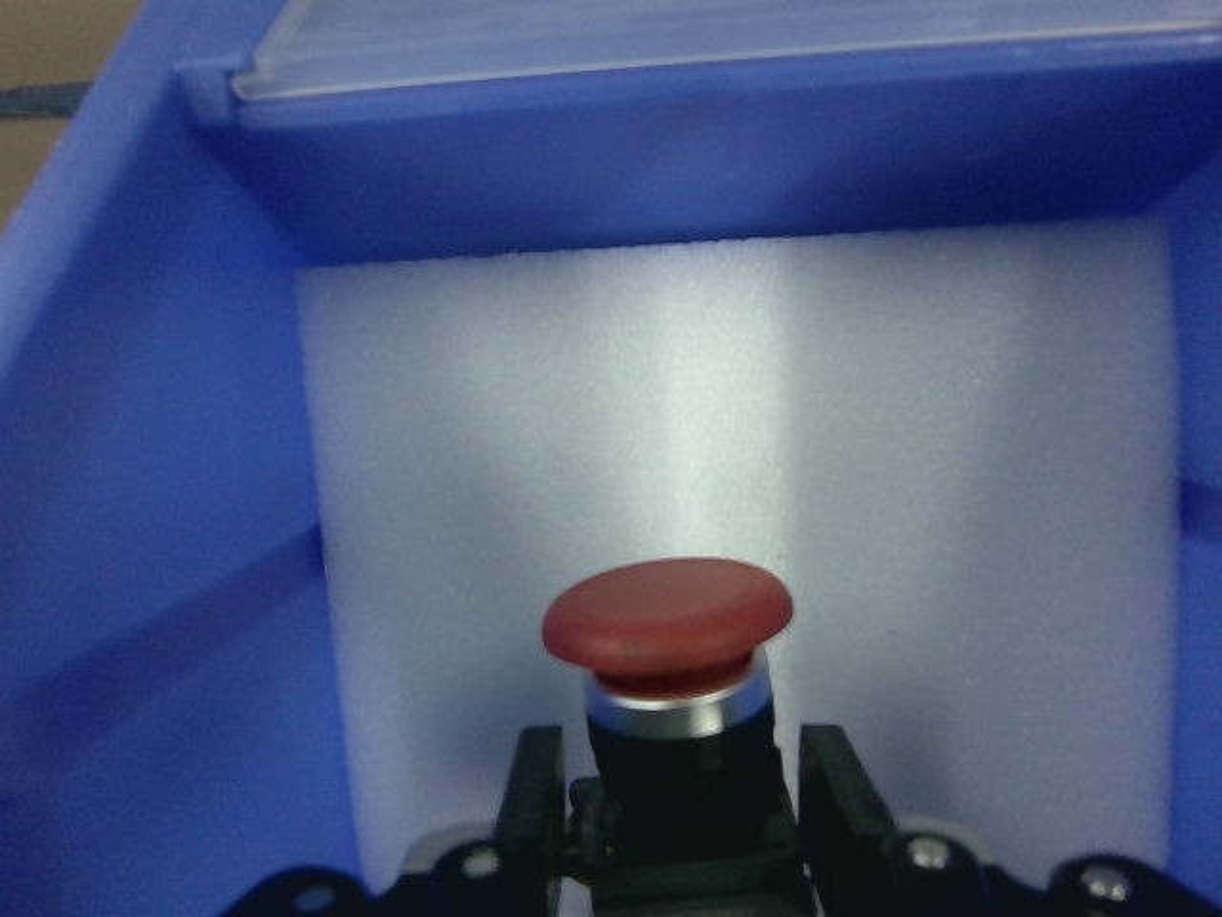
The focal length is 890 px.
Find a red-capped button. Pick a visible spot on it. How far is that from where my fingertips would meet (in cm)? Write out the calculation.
Where the fingertips would meet: at (680, 778), depth ≈ 16.0 cm
Red-capped button: at (669, 629), depth ≈ 13.6 cm
Forward = object depth − fingertip depth = 13.6 − 16.0 = -2.4 cm
Right of the fingertips ≈ -0.3 cm
Down from the fingertips ≈ -3.1 cm
Distance = √(forward² + right² + down²) = √((-2.4)² + (-0.3)² + (-3.1)²) = 3.9 cm
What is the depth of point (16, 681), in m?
0.104
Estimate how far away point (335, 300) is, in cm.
18.5
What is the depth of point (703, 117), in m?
0.144
